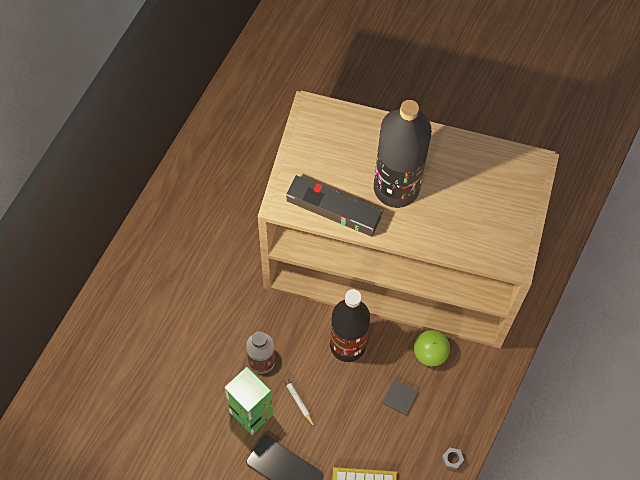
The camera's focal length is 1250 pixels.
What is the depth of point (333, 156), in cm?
238.5
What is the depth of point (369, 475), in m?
2.528
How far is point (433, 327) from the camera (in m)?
2.651
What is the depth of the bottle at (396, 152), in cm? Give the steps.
True size: about 8.6 cm
Opposite edges: (378, 149), (426, 158)
Apparent size = sqrt((426 - 378)^2 + (158 - 149)^2) = 49 px
Distance = focal length * true size / apparent size = 1250 * 8.6 / 49 = 219.4 cm
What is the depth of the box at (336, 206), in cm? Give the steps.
True size: about 17.8 cm
Opposite edges: (289, 187), (377, 224)
Apparent size = sqrt((377 - 289)^2 + (224 - 187)^2) = 95 px
Distance = focal length * true size / apparent size = 1250 * 17.8 / 95 = 234.2 cm
